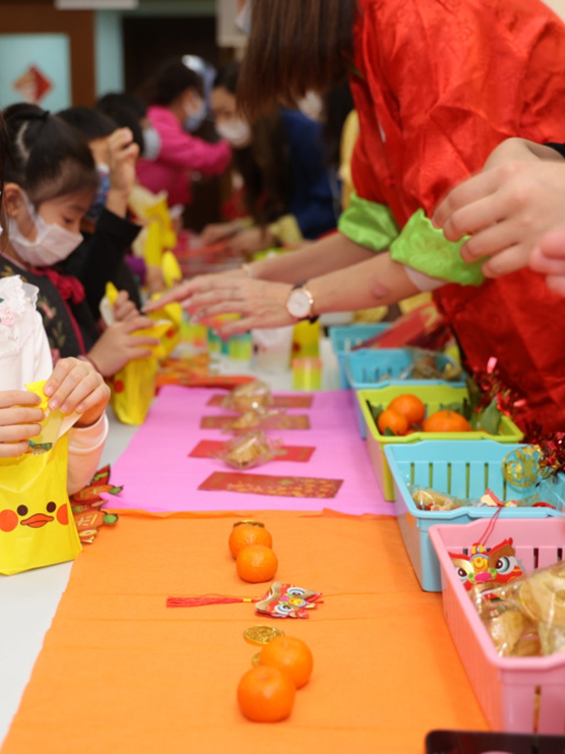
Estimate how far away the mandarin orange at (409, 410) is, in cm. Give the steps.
Opposite edges: (393, 398), (424, 420)
Actual span ≈ 7.7 cm
Apparent span = sqrt((424 - 393)^2 + (420 - 398)^2) = 38 px
Focal length ≈ 920 px
Depth = focal length * actual span / apparent span = 920 * 7.7 / 38 = 186.4 cm
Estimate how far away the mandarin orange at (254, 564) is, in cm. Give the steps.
Opposite edges: (236, 563), (277, 563)
Actual span ≈ 5.9 cm
Apparent span = 277 - 236 = 41 px
Depth = focal length * actual span / apparent span = 920 * 5.9 / 41 = 132.4 cm
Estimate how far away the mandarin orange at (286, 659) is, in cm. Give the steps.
Opposite edges: (263, 647), (310, 677)
Actual span ≈ 6.2 cm
Apparent span = sqrt((310 - 263)^2 + (677 - 647)^2) = 56 px
Depth = focal length * actual span / apparent span = 920 * 6.2 / 56 = 101.9 cm
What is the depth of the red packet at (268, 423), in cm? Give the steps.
Opposite edges: (200, 420), (309, 420)
Actual span ≈ 26.2 cm
Apparent span = 309 - 200 = 109 px
Depth = focal length * actual span / apparent span = 920 * 26.2 / 109 = 221.1 cm
